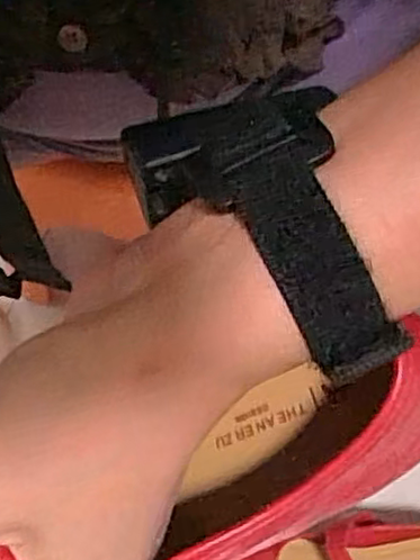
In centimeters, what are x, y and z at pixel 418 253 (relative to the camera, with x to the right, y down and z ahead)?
(5.0, -0.6, 17.3)

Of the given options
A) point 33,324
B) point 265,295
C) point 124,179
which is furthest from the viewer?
point 33,324

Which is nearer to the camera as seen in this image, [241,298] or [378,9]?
[241,298]

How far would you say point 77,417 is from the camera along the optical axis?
0.17 m

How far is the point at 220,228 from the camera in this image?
7.19 inches

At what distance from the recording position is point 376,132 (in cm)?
17.9

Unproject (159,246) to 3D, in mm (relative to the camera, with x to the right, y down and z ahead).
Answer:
(-13, -9, 189)

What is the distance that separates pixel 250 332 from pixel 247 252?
0.064 ft

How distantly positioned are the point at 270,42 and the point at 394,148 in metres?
0.18

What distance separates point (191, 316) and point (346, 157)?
0.05 m

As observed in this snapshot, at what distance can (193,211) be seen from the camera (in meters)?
0.19

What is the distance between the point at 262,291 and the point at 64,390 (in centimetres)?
5.2

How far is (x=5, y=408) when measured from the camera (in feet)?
0.58

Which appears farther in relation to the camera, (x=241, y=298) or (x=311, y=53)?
(x=311, y=53)

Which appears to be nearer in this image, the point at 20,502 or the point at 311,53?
the point at 20,502

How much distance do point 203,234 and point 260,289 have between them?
0.077 ft

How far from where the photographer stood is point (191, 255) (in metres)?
0.18

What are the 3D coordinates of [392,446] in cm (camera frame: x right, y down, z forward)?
(5.3, 4.9, 21.4)

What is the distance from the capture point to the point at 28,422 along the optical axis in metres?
0.17

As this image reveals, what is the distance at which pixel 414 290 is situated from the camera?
0.18 metres

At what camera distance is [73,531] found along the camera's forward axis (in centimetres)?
18.3

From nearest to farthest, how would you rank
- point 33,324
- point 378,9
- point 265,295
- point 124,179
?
point 265,295
point 378,9
point 124,179
point 33,324
